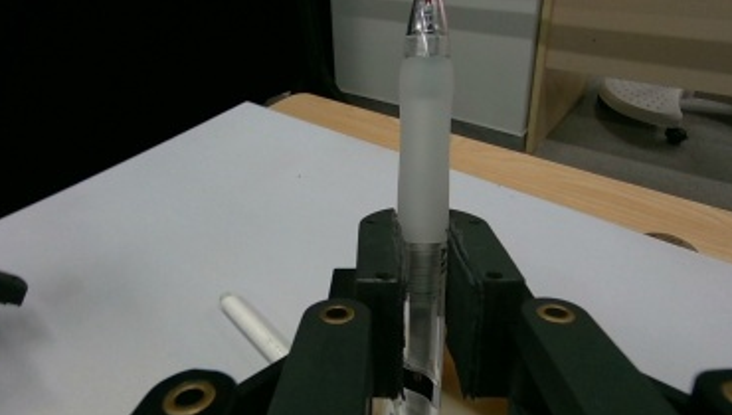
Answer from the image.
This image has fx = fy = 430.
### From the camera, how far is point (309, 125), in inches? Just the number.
22.1

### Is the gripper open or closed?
Closed around an object

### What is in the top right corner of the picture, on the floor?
Part of a white chair base with a caster

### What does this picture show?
A black robotic gripper is holding a clear pen with a frosted grip upright above a white-covered table, with another white pen-like object lying on the surface.

